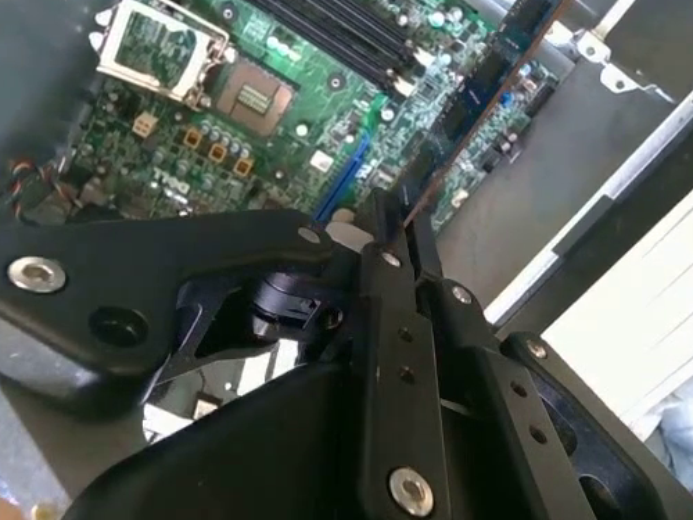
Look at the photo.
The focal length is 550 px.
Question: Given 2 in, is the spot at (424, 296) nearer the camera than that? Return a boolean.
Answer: false

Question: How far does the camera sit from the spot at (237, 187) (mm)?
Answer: Its depth is about 390 mm.

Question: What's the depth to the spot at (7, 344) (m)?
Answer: Close to 0.067 m.

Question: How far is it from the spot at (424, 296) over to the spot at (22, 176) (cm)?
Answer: My estimate is 29.9 cm.

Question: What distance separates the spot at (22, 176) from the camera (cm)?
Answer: Approximately 32.9 cm.

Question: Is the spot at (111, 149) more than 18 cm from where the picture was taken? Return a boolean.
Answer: true

